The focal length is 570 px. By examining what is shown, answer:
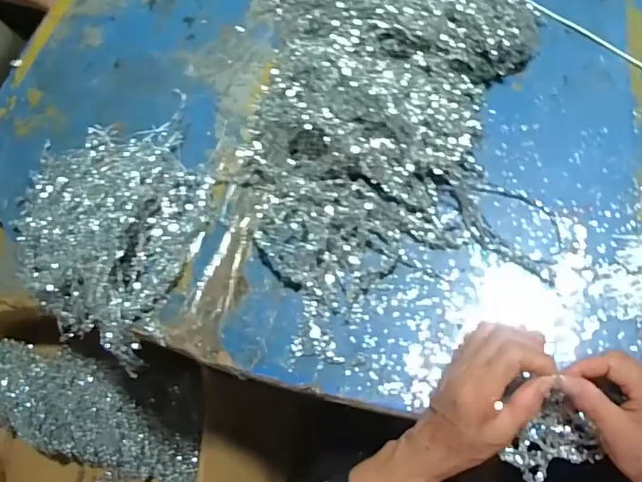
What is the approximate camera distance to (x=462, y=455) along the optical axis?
36.8cm

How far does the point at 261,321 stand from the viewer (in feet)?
1.65

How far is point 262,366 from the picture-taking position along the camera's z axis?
0.49 meters

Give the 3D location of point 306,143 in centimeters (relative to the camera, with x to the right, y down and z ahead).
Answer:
(-1.3, -8.7, 50.2)

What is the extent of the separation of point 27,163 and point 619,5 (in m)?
0.75

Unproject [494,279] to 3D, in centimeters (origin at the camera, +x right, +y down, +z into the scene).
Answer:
(14.7, 3.6, 47.0)

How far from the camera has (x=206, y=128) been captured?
1.970 feet

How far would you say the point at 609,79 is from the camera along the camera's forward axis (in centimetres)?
51.1

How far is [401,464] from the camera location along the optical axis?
38.3cm

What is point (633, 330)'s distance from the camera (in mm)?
422

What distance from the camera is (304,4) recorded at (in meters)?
0.51

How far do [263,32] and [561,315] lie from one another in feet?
1.49

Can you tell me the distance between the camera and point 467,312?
46.6 centimetres

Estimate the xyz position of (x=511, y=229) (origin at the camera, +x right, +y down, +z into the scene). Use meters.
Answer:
(0.167, -0.007, 0.480)
